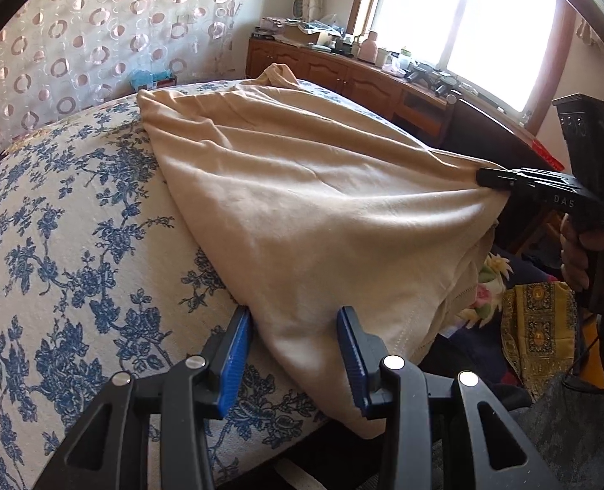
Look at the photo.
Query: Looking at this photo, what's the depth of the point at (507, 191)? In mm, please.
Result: In this image, the depth of the point at (507, 191) is roughly 186 mm.
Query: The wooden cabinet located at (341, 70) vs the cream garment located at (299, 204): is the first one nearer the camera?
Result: No
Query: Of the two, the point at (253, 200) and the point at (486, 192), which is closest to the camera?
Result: Of the point at (253, 200) and the point at (486, 192), nearest the camera position is the point at (253, 200).
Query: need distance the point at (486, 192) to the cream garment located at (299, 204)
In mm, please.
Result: Going straight from the point at (486, 192) to the cream garment located at (299, 204) covers 177 mm.
